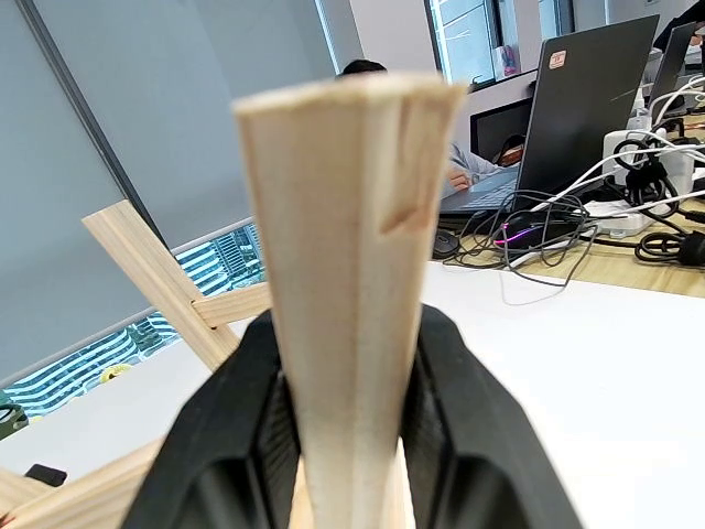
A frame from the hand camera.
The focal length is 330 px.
(1) depth of the spot at pixel <152, 503>
Report lengths in mm. A rough figure will do. Leave out the unit.
Solution: 48
(2) How distant is the wooden leg at <347, 200> from the spot at pixel <513, 283>? Report lengths in mm. A rough figure will do. Leave out the unit.
Solution: 431
(3) Not the pixel distance, the real one: how far is the spot at pixel <554, 206> from the spot at pixel <478, 223>? Report lengths in mm. A rough figure will do. Leave out the unit.
Solution: 147
(4) What's the camera's distance to the wooden leg at <347, 200>? Report lengths in mm. A rough figure will do. Leave out the unit.
Solution: 50
(5) Need depth of the spot at pixel <513, 283> from the camera. Report lengths in mm. A rough figure will do. Leave out the unit.
Solution: 428
(6) the depth at the spot at pixel <543, 109>? Report lengths in mm. A rough figure will do. Leave out the unit.
Solution: 472
